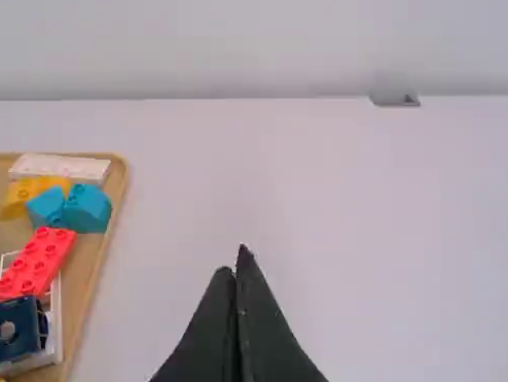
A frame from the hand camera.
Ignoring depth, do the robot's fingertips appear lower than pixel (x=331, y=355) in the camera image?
No.
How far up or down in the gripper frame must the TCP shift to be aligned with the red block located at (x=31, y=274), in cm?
For the arm to point straight at the red block located at (x=31, y=274), its up/down shift in the gripper frame is 13.8 centimeters down.
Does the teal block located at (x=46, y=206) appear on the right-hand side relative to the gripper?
no
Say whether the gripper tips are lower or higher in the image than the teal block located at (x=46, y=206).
The gripper tips are lower in the image.
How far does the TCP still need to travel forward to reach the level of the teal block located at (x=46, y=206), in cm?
It's 20.4 centimeters.
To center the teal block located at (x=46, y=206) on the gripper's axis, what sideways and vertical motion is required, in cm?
It's 15.8 centimeters left and 12.5 centimeters down in the gripper's frame.
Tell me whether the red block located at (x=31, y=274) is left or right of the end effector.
My answer: left.
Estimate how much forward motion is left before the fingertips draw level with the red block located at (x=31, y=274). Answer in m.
0.142 meters forward.
